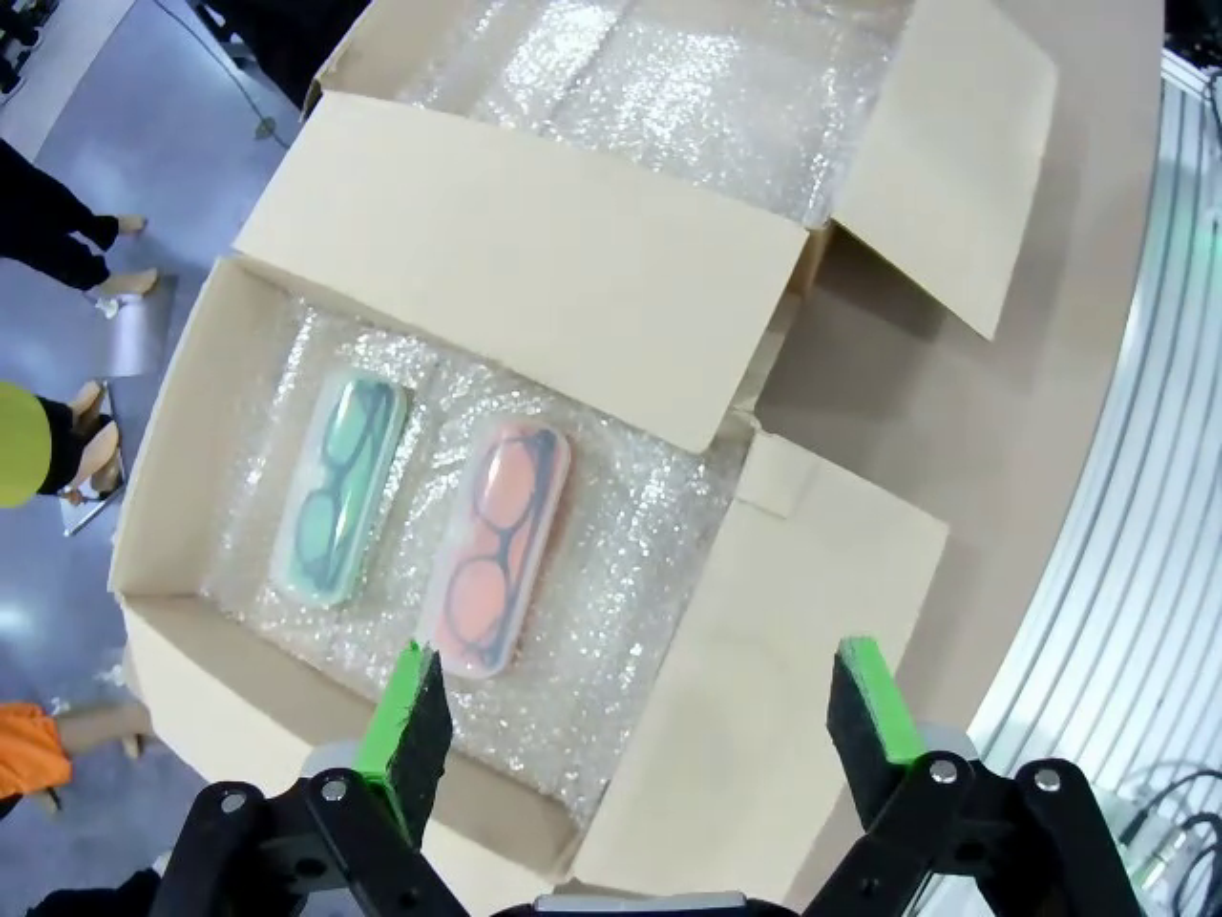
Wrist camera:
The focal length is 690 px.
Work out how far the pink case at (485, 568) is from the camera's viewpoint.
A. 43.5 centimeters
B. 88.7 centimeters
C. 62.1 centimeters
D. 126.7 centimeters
A
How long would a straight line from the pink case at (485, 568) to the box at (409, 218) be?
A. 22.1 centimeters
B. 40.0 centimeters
A
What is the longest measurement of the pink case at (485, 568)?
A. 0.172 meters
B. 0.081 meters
A
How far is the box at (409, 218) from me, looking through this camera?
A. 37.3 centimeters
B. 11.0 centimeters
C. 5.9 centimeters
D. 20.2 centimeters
A
